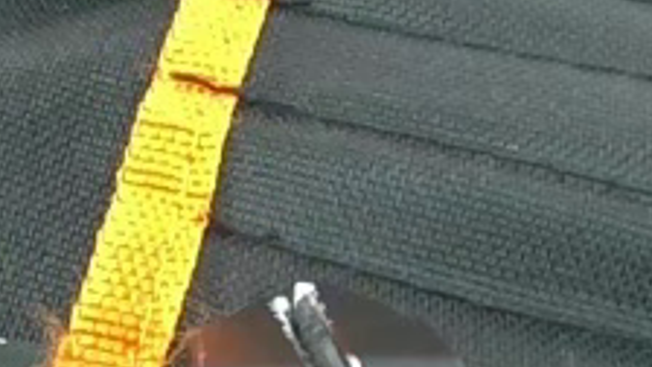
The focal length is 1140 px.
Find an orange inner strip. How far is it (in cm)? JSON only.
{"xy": [112, 356], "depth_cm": 10.5}
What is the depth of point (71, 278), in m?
0.114
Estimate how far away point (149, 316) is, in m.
0.108
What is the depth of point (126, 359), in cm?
10.5
